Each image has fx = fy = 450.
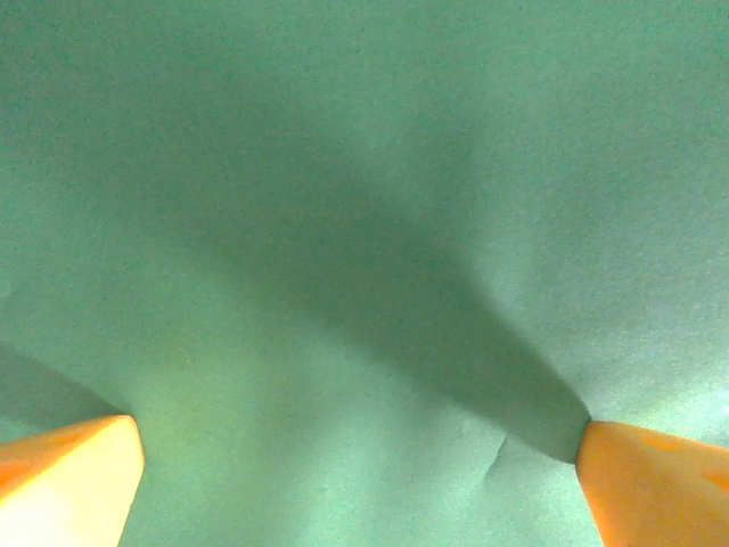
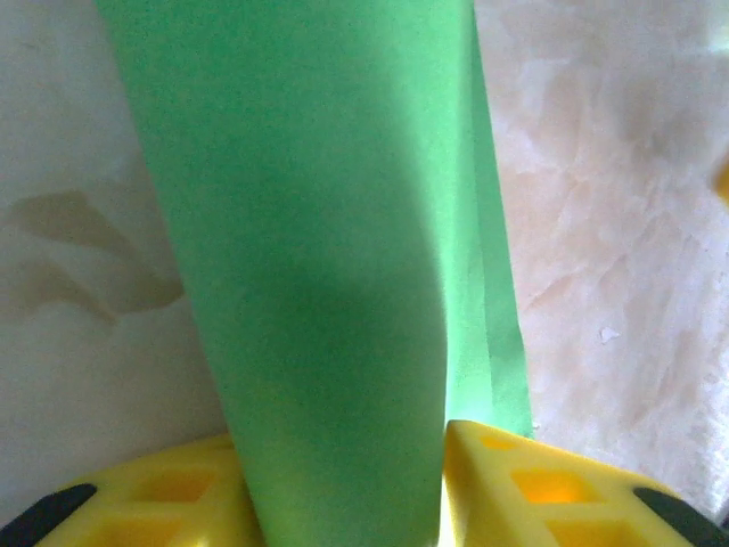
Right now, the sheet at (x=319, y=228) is five centimetres from the gripper tips.
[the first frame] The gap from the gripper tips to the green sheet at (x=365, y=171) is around six centimetres.
